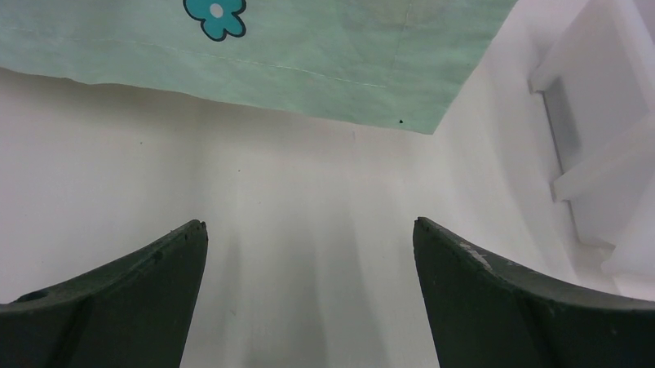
Tell me the along-axis distance from the gripper's tips to the white bin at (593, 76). [inches]
Answer:
about 3.8 inches
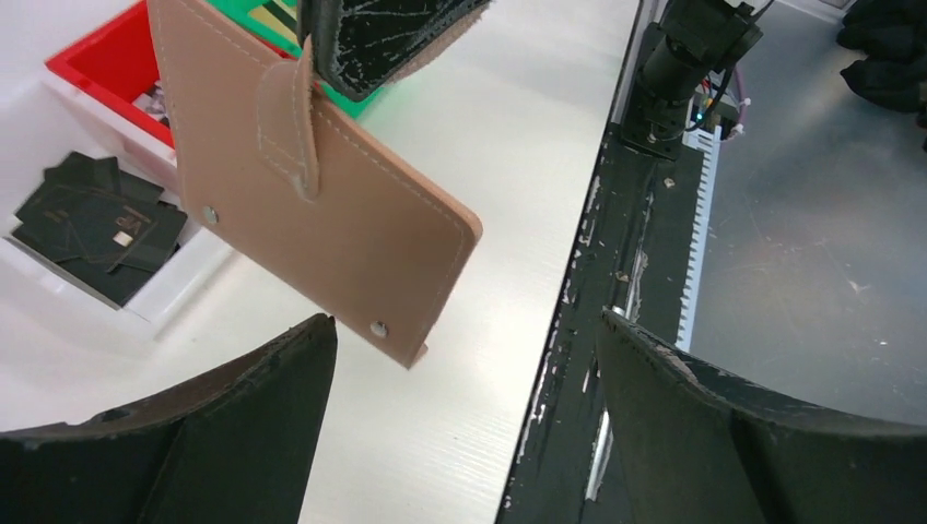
Tell me the along-axis distance from the gripper's tips to the card holder at (297, 188). [inches]
Answer:
about 0.5 inches
